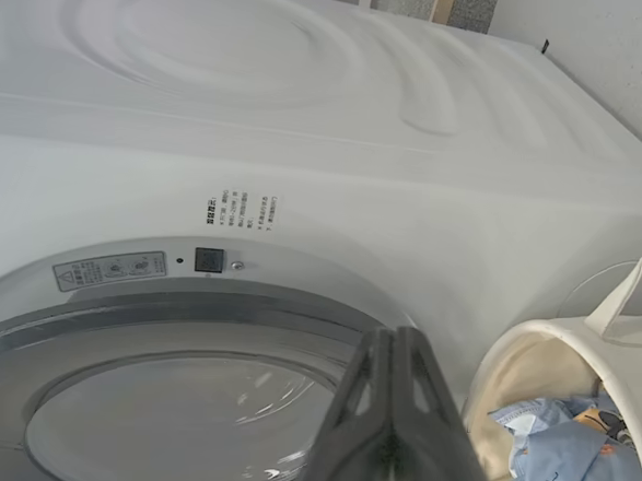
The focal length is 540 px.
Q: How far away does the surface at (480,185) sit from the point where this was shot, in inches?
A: Close to 15.9 in.
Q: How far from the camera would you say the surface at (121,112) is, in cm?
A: It's 37.1 cm away.
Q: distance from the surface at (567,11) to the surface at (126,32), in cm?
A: It's about 60.8 cm.
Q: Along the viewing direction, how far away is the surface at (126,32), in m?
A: That's 0.466 m.
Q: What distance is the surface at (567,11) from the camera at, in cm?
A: The depth is 75.1 cm.
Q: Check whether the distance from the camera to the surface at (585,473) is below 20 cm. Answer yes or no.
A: no
